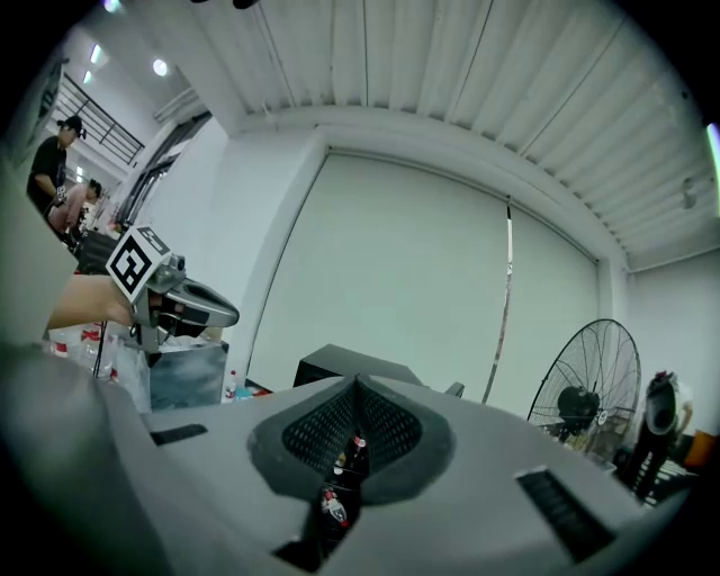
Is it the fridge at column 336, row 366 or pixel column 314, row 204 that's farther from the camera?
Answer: Pixel column 314, row 204
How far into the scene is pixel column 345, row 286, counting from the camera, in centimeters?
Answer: Approximately 109.3 centimeters
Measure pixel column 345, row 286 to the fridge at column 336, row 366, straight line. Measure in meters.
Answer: Approximately 0.679 meters
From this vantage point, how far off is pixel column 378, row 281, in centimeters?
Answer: Approximately 108.8 centimeters
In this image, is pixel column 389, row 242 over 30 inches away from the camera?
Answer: Yep
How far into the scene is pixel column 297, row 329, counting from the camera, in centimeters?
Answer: Approximately 106.3 centimeters
